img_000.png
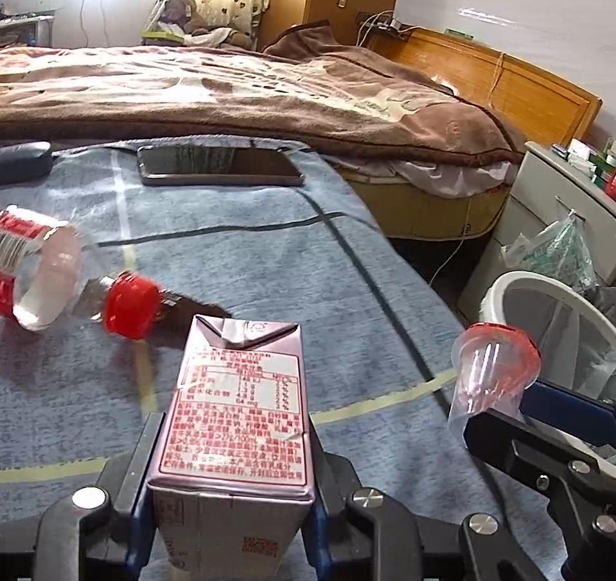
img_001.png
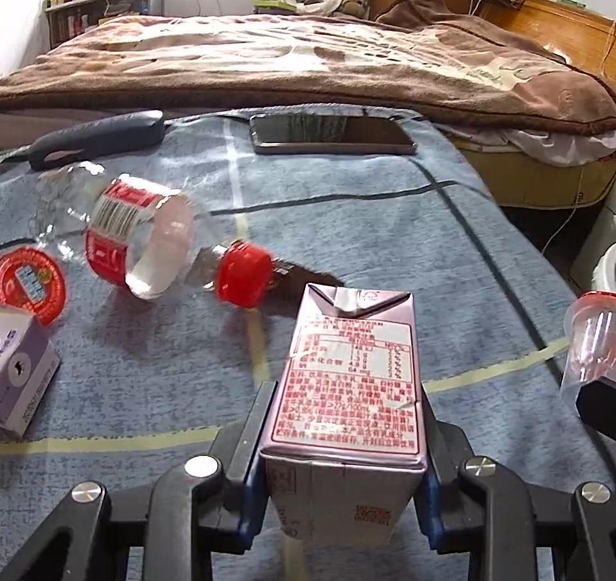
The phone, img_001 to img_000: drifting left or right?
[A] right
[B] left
[B] left
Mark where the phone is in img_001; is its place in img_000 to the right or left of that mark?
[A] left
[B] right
[A] left
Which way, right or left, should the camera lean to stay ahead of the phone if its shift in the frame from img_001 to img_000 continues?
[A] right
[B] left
[B] left
